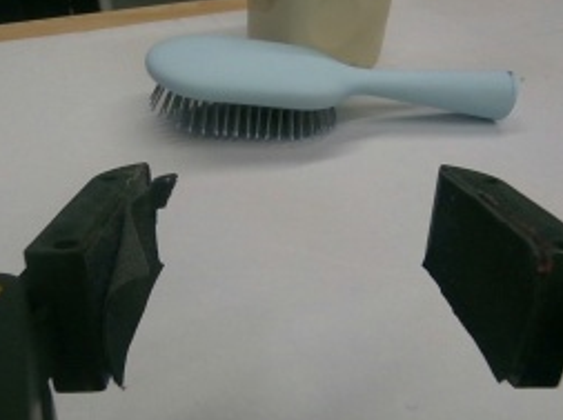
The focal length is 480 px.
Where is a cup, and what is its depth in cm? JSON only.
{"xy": [319, 3], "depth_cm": 29.5}
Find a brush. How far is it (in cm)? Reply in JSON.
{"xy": [243, 87], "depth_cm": 25.8}
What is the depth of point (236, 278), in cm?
20.9
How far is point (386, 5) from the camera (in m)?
0.319
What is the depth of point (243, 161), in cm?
27.3
